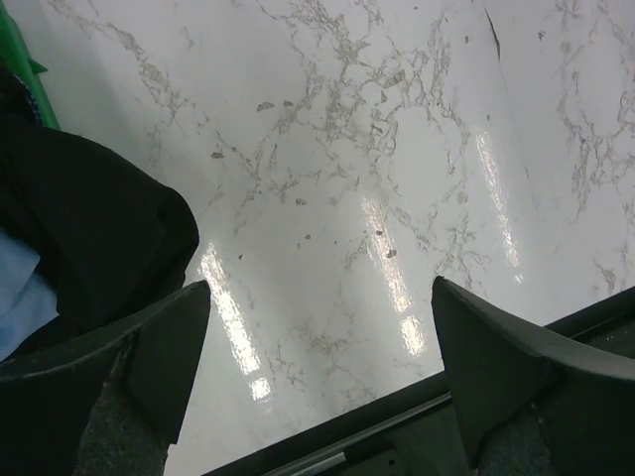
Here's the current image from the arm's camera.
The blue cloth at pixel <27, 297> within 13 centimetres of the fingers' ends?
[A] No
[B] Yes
[A] No
